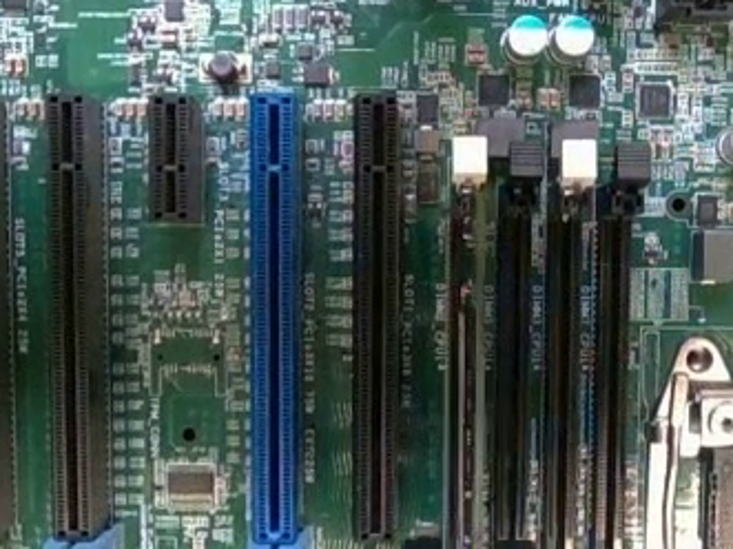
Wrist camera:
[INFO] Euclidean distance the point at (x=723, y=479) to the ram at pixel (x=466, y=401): 6 cm
